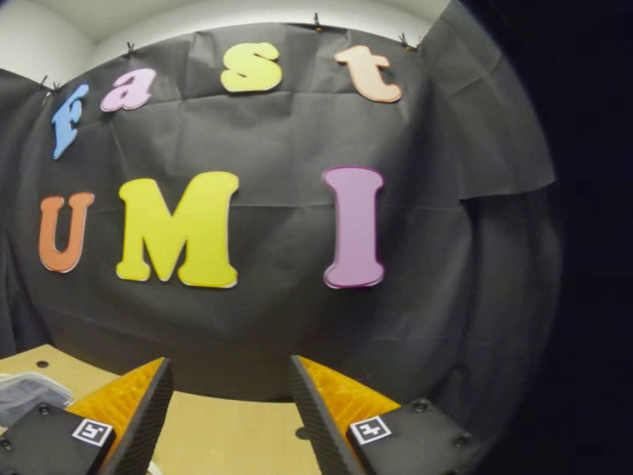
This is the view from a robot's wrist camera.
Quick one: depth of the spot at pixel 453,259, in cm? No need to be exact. Approximately 70 cm.
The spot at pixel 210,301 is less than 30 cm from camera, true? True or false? False.
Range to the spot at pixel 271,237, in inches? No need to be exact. Approximately 25 in.
